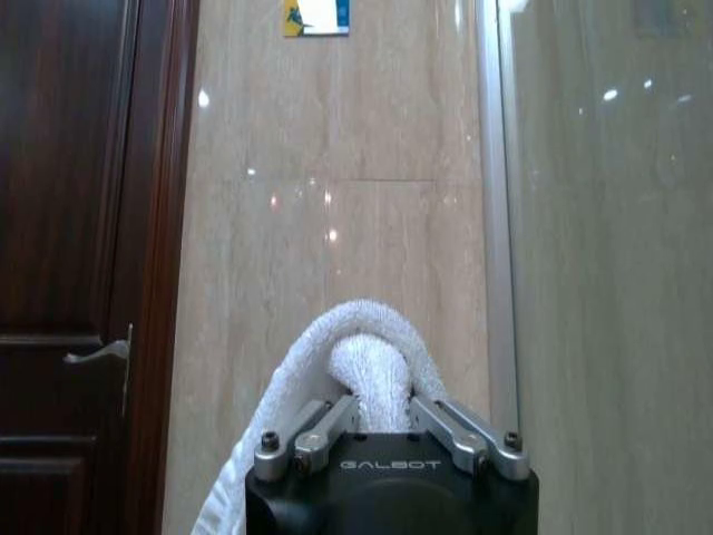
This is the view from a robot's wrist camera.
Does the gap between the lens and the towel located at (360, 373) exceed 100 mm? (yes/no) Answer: Yes
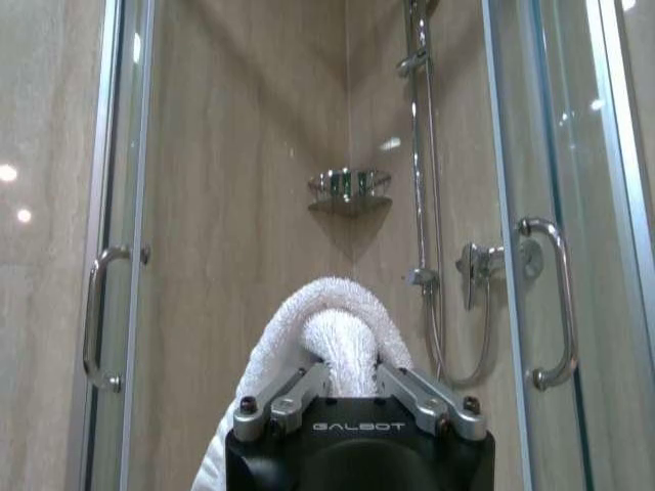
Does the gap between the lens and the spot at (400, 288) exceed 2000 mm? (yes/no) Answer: No
